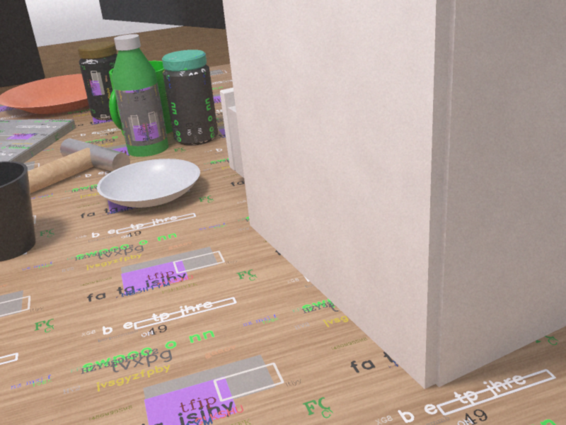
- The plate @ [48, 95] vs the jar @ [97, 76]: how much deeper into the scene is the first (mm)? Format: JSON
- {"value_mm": 187}
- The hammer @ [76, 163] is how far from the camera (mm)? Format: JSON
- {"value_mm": 746}
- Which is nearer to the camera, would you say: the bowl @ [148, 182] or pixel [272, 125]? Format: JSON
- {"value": "pixel [272, 125]"}
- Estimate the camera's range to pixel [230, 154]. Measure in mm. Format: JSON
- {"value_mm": 678}
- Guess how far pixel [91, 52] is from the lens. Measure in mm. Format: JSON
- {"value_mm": 899}
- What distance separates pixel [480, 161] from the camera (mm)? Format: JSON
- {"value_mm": 330}
